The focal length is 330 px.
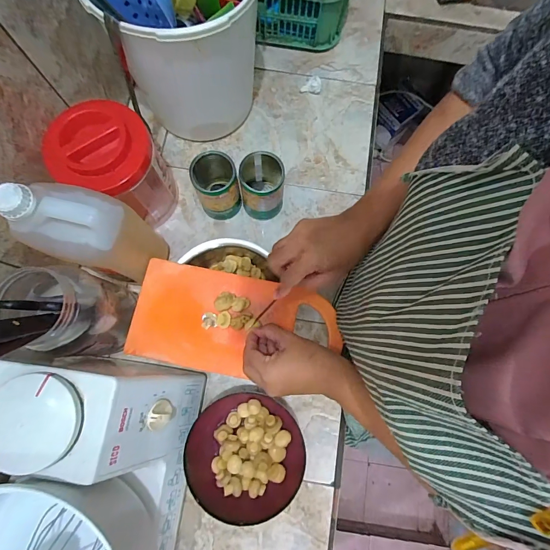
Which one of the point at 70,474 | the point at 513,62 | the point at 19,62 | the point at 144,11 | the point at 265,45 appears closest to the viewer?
the point at 513,62

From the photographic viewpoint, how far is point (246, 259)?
54.1 cm

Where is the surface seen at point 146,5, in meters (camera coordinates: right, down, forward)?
(-0.177, -0.371, 0.453)

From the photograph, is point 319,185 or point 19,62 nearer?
point 19,62

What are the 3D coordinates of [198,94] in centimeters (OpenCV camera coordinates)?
(-12.1, -28.6, 52.1)

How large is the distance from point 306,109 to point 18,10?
0.458m

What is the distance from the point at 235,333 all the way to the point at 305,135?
0.415 metres

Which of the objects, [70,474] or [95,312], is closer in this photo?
[70,474]

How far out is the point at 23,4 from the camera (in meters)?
0.390

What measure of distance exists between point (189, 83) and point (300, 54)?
30.4cm

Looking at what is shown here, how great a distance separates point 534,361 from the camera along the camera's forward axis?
6.55 inches

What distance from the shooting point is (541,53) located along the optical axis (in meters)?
0.185

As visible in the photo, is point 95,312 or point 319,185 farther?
point 319,185

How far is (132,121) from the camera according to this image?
18.44 inches

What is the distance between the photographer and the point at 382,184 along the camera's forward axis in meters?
0.388

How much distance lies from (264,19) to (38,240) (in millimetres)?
599

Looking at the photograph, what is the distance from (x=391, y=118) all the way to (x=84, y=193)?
1.284m

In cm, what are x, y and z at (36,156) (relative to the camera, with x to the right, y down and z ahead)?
(-32.4, -16.2, 44.8)

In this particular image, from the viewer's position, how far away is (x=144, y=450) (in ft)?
1.363

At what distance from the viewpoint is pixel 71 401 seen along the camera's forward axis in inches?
14.32

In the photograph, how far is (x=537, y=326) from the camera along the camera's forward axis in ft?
0.564

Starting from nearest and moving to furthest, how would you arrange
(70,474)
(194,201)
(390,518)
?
(70,474), (194,201), (390,518)

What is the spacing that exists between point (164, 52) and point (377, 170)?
1.297 meters
